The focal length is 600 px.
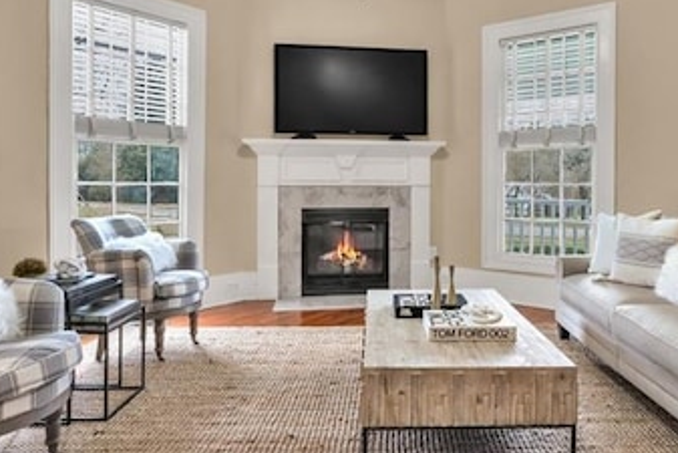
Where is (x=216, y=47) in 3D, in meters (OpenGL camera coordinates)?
(-1.07, 1.61, -5.43)

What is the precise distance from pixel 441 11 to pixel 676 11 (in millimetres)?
2175

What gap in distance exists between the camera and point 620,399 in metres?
3.08

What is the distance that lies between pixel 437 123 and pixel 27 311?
394cm

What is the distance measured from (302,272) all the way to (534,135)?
2.50 meters

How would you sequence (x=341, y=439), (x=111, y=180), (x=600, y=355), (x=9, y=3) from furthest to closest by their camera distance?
(x=111, y=180), (x=9, y=3), (x=600, y=355), (x=341, y=439)

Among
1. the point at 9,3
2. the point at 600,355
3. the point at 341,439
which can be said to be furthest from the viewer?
the point at 9,3

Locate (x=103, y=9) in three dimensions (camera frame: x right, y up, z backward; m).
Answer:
(-1.76, 1.67, -4.69)

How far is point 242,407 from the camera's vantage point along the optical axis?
3.21 metres

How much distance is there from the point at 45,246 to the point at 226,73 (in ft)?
6.94

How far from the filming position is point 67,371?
2580 millimetres

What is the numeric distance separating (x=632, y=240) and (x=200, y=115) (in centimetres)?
365

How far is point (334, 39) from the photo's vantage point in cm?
566

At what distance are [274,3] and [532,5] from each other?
7.80ft

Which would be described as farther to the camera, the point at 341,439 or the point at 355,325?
the point at 355,325

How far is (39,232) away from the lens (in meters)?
4.39

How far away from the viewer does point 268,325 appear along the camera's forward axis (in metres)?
4.91

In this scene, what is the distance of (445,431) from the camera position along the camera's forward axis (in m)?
2.82

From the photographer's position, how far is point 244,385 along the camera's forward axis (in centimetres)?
354

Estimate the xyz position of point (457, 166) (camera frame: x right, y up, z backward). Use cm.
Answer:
(116, 59, -569)

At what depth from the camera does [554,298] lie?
5169mm

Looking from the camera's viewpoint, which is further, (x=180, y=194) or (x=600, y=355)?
(x=180, y=194)
